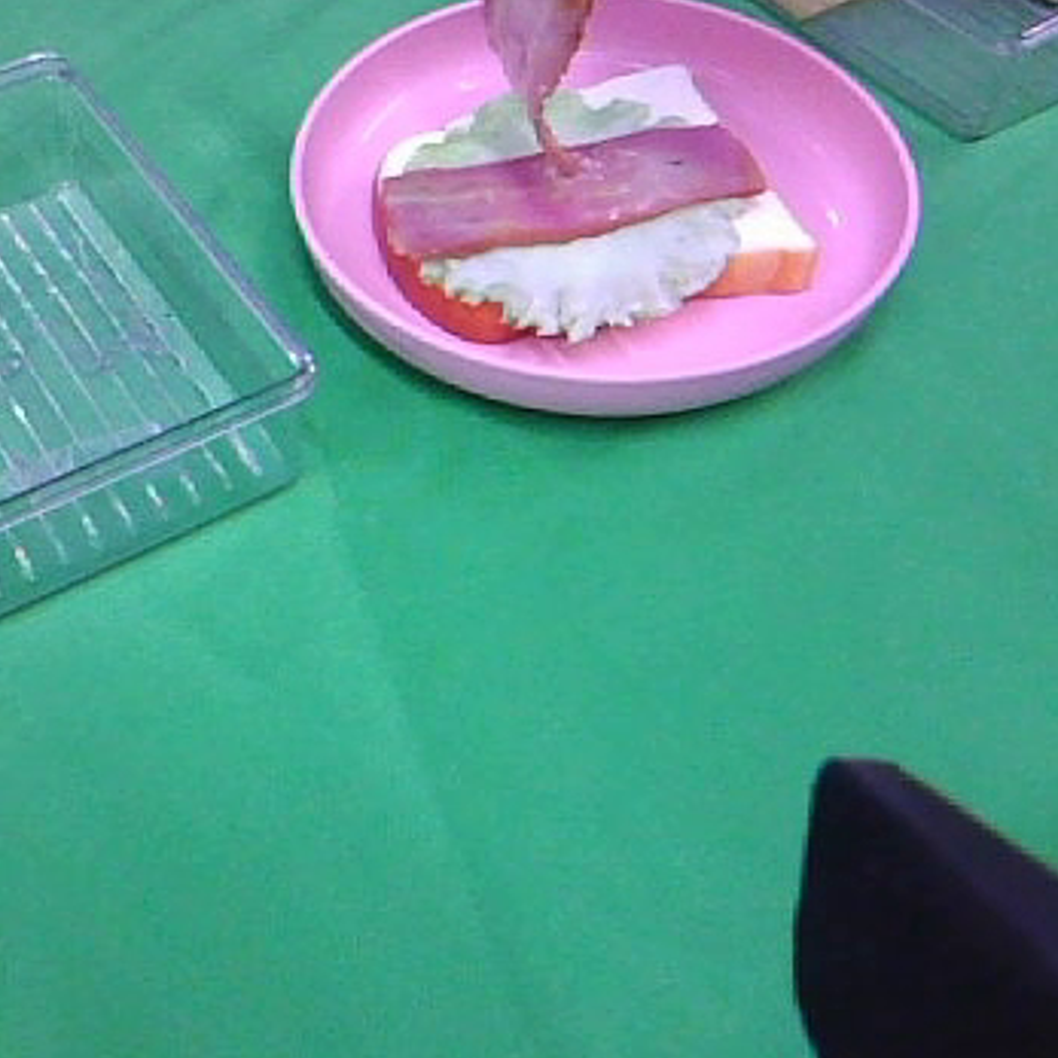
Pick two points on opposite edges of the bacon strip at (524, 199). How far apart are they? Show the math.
Actual size: about 12.6 cm
Edge pixels: (387, 223), (753, 160)
Size in pixels = sqrt((753 - 387)^2 + (223 - 160)^2) = 371 px
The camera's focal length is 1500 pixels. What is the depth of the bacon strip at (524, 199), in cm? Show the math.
Distance = focal length * actual size / size in pixels = 1500 * 12.6 / 371 = 50.9 cm
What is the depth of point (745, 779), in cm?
39.6
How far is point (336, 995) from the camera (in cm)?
36.2
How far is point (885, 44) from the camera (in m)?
0.585
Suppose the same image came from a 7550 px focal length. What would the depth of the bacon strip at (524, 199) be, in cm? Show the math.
Distance = focal length * actual size / size in pixels = 7550 * 12.6 / 371 = 256.4 cm
